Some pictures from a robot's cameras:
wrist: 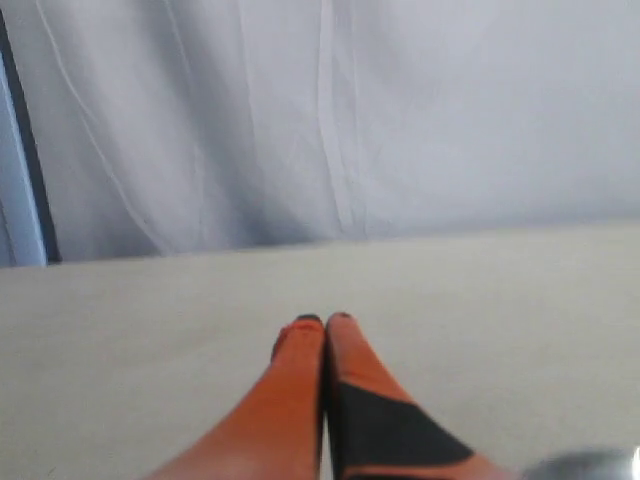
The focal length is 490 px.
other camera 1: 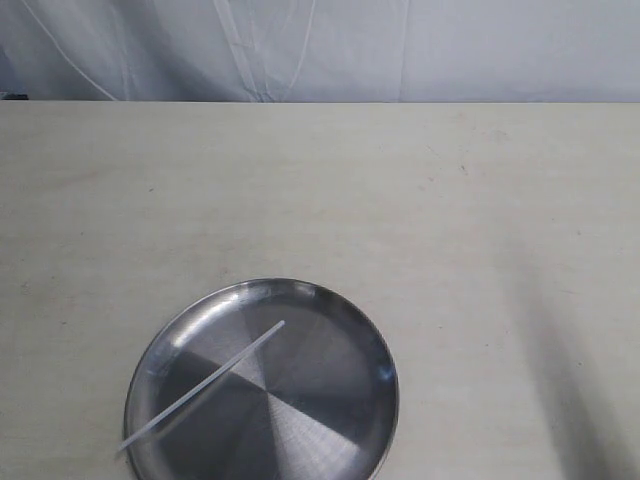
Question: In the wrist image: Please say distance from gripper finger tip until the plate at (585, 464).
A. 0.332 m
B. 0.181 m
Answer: A. 0.332 m

